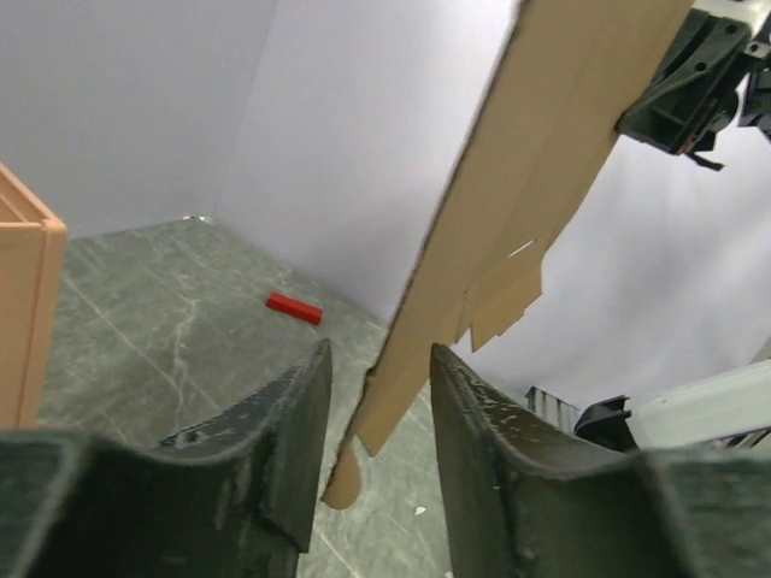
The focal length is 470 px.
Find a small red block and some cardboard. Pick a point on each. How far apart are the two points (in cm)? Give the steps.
Small red block: at (277, 301), depth: about 72.8 cm
Cardboard: at (33, 237), depth: about 15.9 cm
Difference across the image: about 5.6 cm
Depth difference = 72.8 - 15.9 = 56.9 cm
Distance = sqrt(difference across the image^2 + depth difference^2) = sqrt(5.6^2 + 56.9^2) = 57.2 cm
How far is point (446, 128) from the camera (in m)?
0.784
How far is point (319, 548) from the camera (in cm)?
40.6
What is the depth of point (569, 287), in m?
0.793
